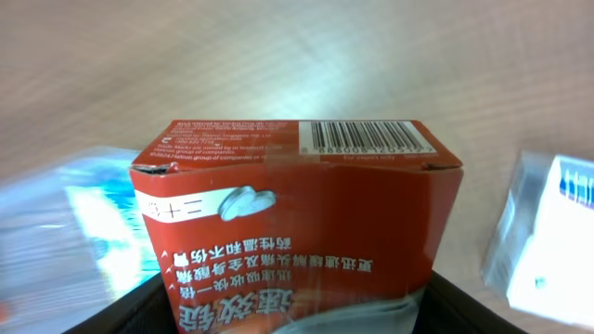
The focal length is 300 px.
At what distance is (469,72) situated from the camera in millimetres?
247

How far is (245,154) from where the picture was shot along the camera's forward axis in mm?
66

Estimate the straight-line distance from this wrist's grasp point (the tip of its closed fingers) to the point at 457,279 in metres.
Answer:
0.234

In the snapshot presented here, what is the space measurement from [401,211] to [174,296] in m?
0.056

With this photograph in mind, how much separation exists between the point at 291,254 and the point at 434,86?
234 millimetres

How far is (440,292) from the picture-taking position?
0.069 metres

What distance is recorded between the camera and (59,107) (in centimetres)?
29.9

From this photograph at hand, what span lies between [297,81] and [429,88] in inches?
4.42

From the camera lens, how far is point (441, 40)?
24.7cm

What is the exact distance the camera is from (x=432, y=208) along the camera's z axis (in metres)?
0.064

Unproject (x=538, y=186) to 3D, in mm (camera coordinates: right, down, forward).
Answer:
(188, 16, 229)

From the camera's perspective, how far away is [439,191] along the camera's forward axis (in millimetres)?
62

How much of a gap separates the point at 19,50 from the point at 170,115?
170 millimetres

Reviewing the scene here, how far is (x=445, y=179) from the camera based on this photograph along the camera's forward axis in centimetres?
6.1

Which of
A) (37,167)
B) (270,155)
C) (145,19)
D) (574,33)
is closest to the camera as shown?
(270,155)

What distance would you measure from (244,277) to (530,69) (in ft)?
0.932

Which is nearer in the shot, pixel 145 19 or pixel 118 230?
pixel 118 230

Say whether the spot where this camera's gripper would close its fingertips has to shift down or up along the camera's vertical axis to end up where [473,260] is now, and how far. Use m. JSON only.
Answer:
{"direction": "down", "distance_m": 0.048}

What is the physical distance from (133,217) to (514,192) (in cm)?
32.2

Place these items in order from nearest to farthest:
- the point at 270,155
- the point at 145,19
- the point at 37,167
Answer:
the point at 270,155 → the point at 145,19 → the point at 37,167

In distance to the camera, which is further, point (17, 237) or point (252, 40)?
point (17, 237)

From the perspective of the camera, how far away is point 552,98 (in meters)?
0.241

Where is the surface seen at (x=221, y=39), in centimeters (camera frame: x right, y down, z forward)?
(-6.6, -11.4, 27.1)

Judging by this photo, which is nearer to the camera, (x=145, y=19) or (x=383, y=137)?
(x=383, y=137)

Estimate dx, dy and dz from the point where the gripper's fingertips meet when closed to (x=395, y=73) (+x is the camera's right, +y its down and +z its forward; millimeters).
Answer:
(86, -113, 160)

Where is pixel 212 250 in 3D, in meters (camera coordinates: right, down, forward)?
(-0.018, 0.019, 0.068)

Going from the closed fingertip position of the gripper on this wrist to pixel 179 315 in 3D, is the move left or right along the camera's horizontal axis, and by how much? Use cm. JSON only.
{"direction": "left", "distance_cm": 2.8}
